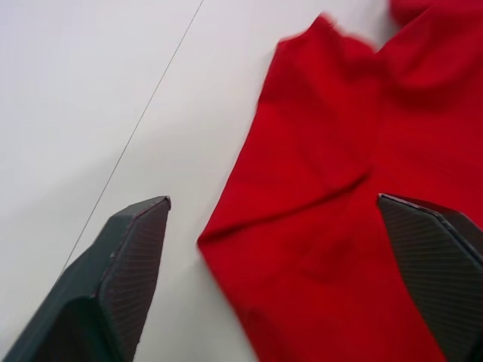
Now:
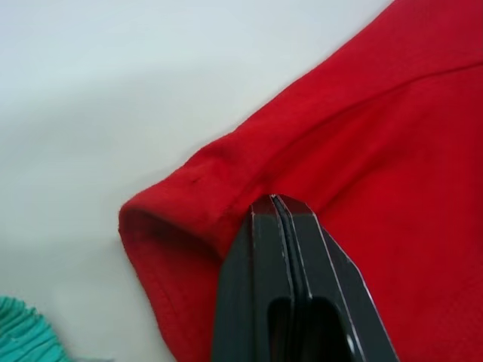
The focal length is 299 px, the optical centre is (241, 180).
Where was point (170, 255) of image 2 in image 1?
moved
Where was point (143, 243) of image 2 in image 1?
moved
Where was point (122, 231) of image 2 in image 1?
on the gripper
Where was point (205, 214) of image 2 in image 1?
moved
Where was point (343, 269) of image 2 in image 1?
on the gripper
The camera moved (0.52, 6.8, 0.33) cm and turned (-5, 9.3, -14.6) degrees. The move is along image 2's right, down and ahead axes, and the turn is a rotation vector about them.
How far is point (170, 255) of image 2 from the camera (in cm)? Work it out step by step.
Same point in image 1: it moved, so can't triangulate
Depth ≈ 8.7 cm
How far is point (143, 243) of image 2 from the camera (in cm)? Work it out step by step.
Same point in image 1: it moved, so can't triangulate
Depth ≈ 9.0 cm
